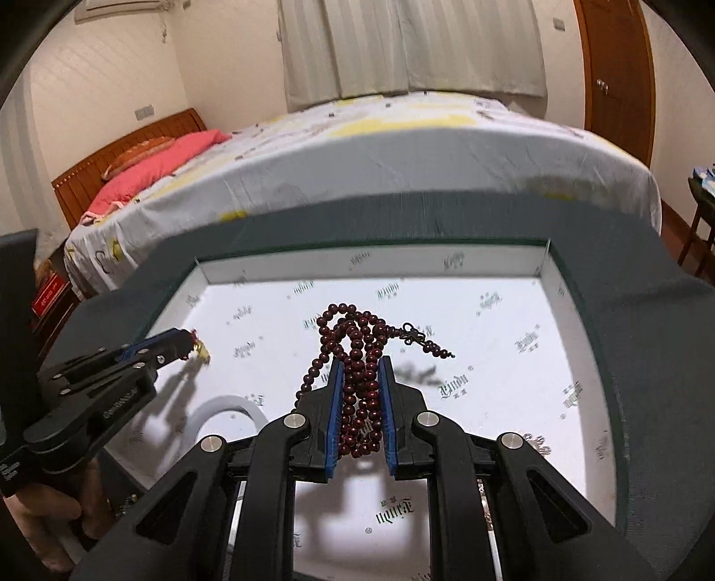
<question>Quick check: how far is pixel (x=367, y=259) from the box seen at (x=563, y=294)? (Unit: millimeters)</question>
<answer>150 millimeters</answer>
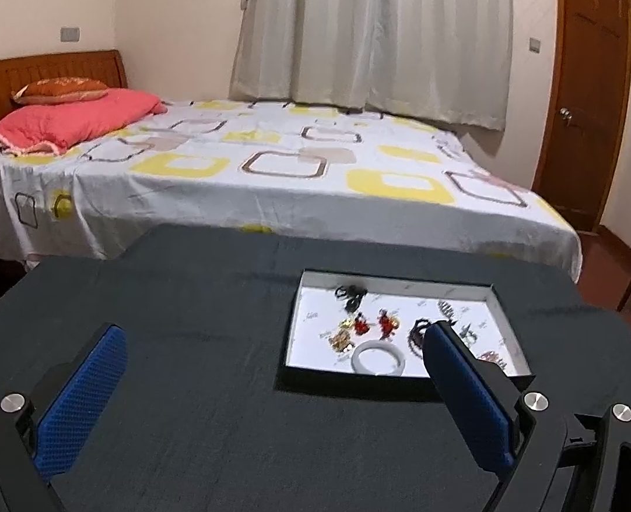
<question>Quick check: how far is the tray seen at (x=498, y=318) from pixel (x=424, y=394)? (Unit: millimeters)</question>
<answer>214 millimeters</answer>
